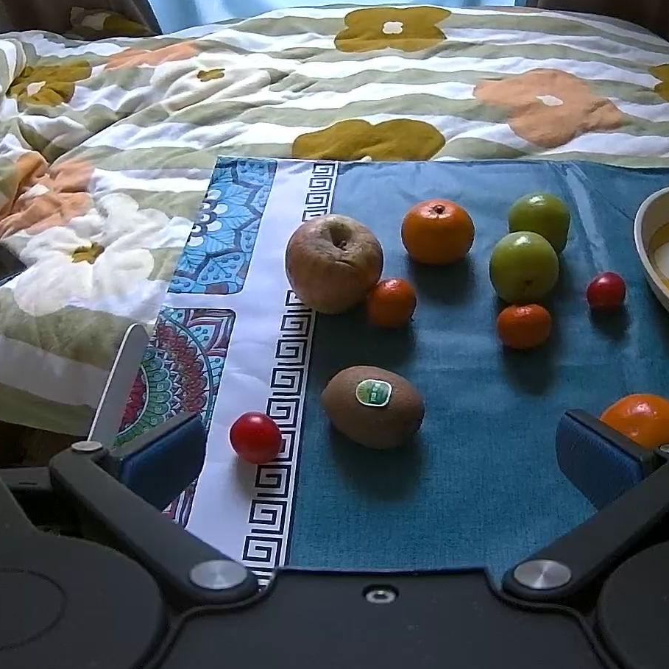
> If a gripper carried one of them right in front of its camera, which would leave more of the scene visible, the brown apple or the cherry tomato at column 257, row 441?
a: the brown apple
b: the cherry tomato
b
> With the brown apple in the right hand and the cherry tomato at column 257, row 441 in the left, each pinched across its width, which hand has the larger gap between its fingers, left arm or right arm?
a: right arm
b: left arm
a
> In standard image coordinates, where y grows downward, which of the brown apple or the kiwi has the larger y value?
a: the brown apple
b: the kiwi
b
